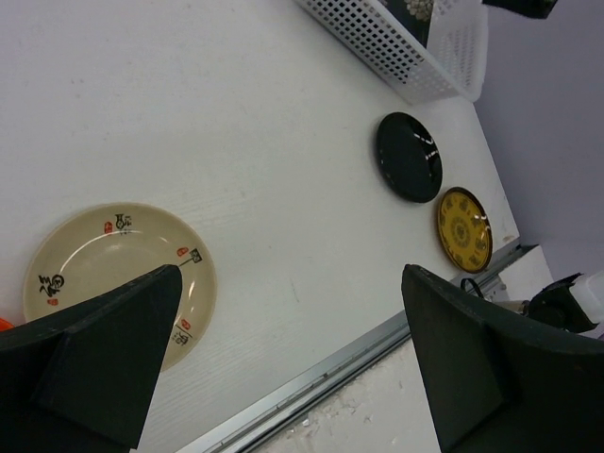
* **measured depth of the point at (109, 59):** 13.9 in
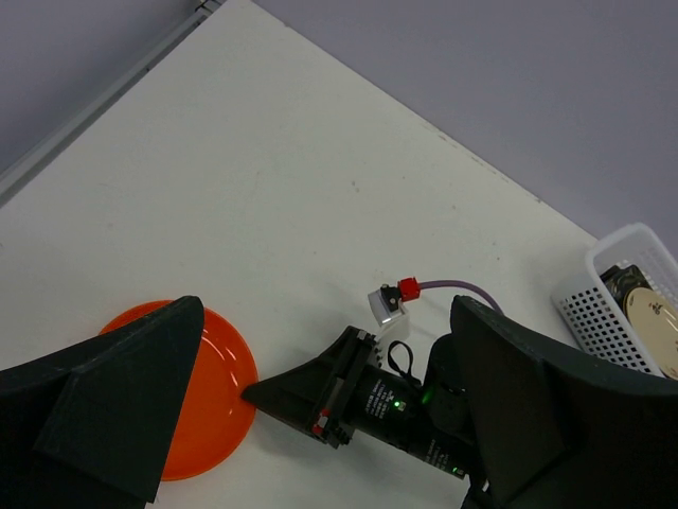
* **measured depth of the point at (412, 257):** 22.6 in
